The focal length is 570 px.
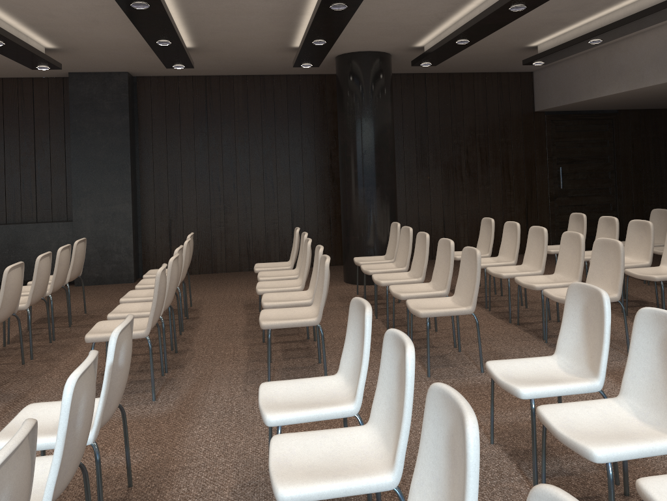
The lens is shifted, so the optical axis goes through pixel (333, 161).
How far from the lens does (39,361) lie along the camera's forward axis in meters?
4.95

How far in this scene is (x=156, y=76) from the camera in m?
9.00

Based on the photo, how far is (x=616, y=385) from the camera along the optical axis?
3.93 m

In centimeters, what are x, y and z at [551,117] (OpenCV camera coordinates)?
(381, -79, 999)

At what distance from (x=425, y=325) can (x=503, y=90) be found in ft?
18.1

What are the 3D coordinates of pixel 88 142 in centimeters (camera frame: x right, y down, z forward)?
(-362, -29, 846)

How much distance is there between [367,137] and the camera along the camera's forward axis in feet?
25.3

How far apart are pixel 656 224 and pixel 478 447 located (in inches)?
286

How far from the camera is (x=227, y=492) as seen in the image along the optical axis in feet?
9.15

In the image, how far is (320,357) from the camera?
4.62 m

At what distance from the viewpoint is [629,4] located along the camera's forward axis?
5.90 m

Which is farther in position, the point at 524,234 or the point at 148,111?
the point at 524,234

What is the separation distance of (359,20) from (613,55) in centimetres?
390

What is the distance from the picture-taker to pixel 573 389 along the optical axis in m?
2.75

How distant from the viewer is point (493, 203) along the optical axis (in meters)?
9.80

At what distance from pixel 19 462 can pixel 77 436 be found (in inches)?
21.5

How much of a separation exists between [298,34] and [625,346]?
4.55 m

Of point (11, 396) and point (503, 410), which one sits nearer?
point (503, 410)

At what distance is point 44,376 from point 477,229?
278 inches

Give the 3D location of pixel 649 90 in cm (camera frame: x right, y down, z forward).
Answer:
(418, -95, 754)

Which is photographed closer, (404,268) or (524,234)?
(404,268)

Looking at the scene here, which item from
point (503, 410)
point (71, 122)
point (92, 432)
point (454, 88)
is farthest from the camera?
point (454, 88)

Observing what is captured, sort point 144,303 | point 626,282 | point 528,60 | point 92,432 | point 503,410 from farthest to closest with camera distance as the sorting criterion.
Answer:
point 528,60
point 626,282
point 144,303
point 503,410
point 92,432
